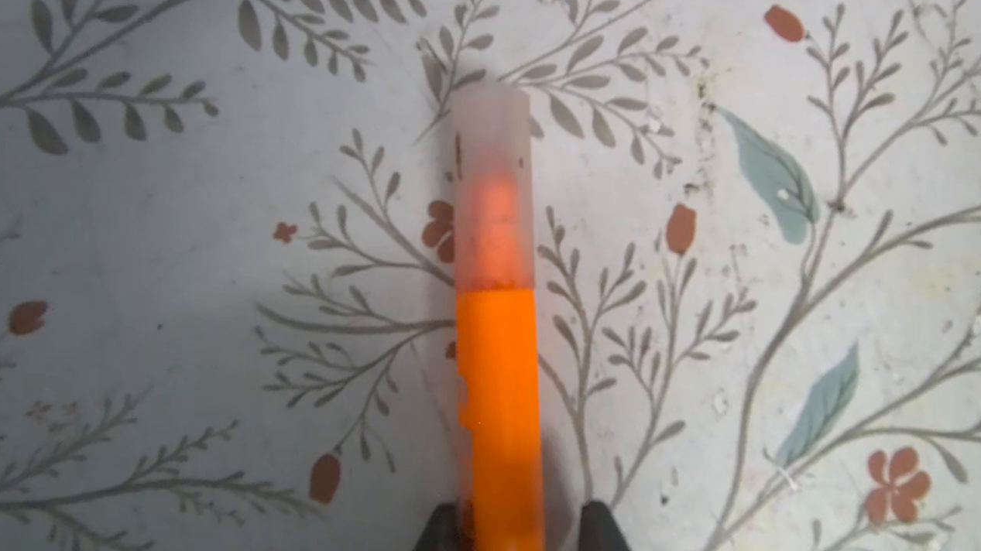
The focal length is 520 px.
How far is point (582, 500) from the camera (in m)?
0.10
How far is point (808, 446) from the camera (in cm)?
10.9
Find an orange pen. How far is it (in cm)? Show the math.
Position in the image: (493, 530)
Endpoints: (465, 393), (537, 390)
Size in pixels = sqrt((537 - 465)**2 + (393 - 390)**2) = 72 px
Physical size ~ 1.3 cm
Distance = focal length * physical size / size in pixels = 520 * 1.3 / 72 = 9.4 cm
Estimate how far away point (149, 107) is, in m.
0.10
